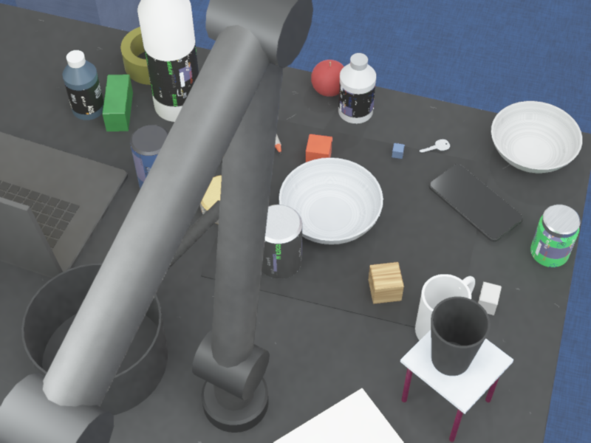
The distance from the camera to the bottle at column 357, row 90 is 6 feet.
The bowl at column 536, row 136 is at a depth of 6 feet.
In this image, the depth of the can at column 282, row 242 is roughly 5 feet.
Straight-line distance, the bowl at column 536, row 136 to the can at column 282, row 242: 2 feet.
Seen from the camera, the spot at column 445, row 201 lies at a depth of 6 feet.
